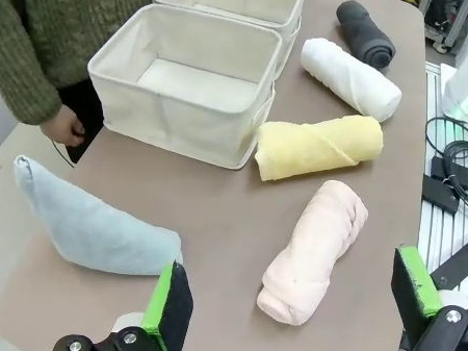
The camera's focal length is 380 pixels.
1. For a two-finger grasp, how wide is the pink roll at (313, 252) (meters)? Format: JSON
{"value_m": 0.069}
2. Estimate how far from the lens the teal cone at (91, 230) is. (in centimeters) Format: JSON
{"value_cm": 43.2}
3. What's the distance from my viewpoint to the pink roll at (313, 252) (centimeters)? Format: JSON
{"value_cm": 47.8}
